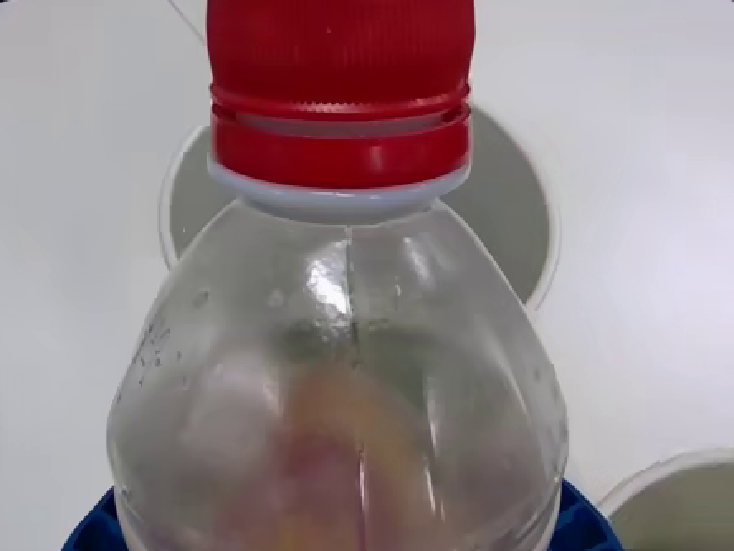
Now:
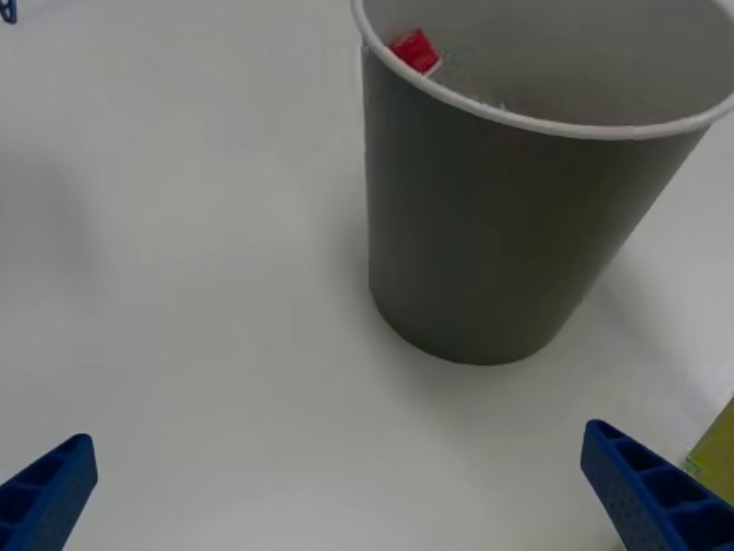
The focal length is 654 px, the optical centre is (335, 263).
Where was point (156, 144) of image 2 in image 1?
[15, 255]
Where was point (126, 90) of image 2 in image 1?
out of view
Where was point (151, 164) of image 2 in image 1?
[12, 281]
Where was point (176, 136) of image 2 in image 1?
[35, 241]
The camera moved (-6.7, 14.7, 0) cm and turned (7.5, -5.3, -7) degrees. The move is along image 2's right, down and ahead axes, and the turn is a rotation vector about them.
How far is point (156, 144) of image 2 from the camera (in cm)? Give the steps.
Match in image 1: (15, 255)
Lens distortion: small
With the camera's turn undone = (15, 255) rotated by (-7.5, 5.3, 7) degrees = (84, 305)
Disparity in y = 305 - 144 = 161 px
Pixels from centre = 305 - 263 = 42 px
Depth = (focal length * move down - pixels from centre * move ahead) / disparity = (654 * 14.7 - 42 * 0) / 161 = (9613.8 - 0) / 161 = 9613.8 / 161 = 59.7 cm
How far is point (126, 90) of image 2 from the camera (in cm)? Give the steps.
Match in image 1: out of view, so can't triangulate
Estimated depth ~ 64.5 cm
